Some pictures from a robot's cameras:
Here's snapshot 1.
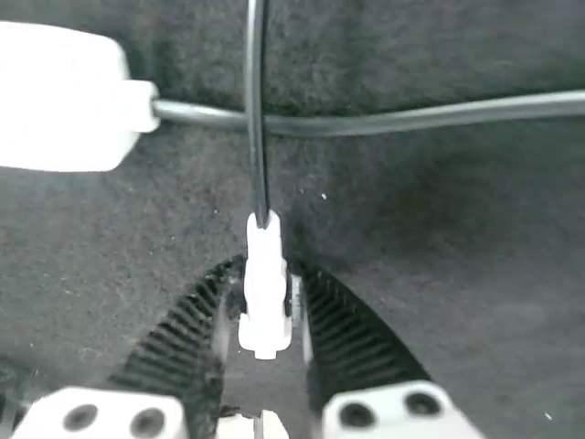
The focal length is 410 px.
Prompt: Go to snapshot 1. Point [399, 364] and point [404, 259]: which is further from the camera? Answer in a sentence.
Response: Of point [399, 364] and point [404, 259], the more remote from the camera is point [404, 259].

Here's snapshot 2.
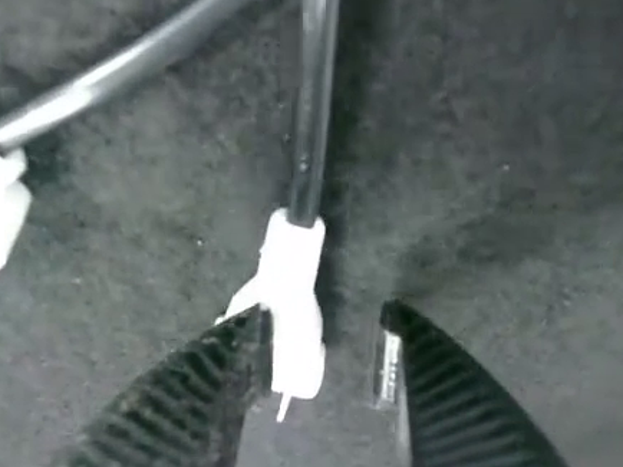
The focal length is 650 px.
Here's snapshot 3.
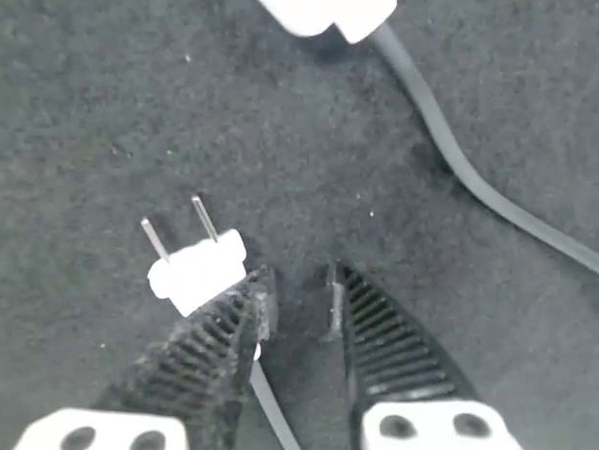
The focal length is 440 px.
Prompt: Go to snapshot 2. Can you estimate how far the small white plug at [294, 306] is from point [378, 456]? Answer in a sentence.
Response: The actual distance between point [378, 456] and the small white plug at [294, 306] is close to 0.074 meters.

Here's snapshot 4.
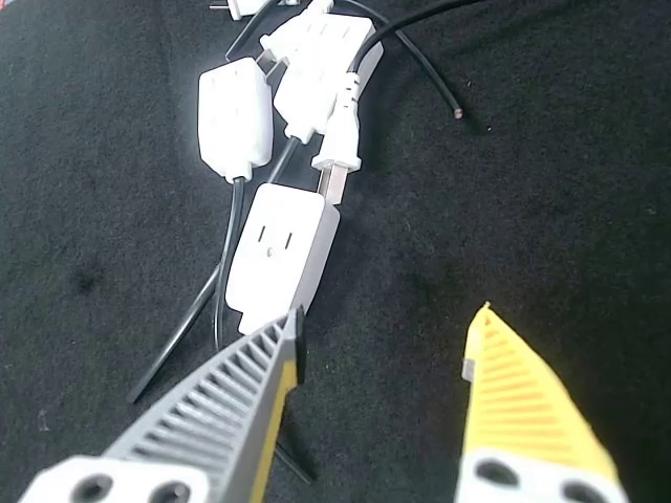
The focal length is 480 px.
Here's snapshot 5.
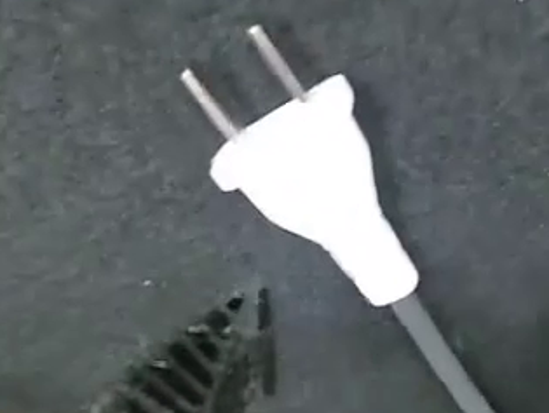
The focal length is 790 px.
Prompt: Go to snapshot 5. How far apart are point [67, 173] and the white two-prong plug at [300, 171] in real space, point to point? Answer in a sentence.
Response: The distance from point [67, 173] to the white two-prong plug at [300, 171] is 0.040 meters.

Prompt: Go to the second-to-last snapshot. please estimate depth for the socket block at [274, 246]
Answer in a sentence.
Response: Measured from the camera, the socket block at [274, 246] is 0.175 meters away.

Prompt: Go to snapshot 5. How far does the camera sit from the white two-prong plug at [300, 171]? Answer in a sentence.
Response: Along the camera's viewing axis, the white two-prong plug at [300, 171] is 0.130 meters out.

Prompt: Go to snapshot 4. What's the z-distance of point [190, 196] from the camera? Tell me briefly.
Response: The photo places point [190, 196] at a depth of 0.228 meters.

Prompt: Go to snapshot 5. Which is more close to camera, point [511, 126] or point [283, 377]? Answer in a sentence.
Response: Out of point [511, 126] and point [283, 377], closest to the camera is point [511, 126].

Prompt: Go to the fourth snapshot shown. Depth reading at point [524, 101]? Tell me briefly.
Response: The depth at point [524, 101] is 0.183 meters.

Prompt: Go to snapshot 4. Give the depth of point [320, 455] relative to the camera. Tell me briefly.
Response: The photo places point [320, 455] at a depth of 0.163 meters.

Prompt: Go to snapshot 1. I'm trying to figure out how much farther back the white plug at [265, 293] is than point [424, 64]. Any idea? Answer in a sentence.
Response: The additional distance from the camera to the white plug at [265, 293], beyond point [424, 64], is 0.023 meters.

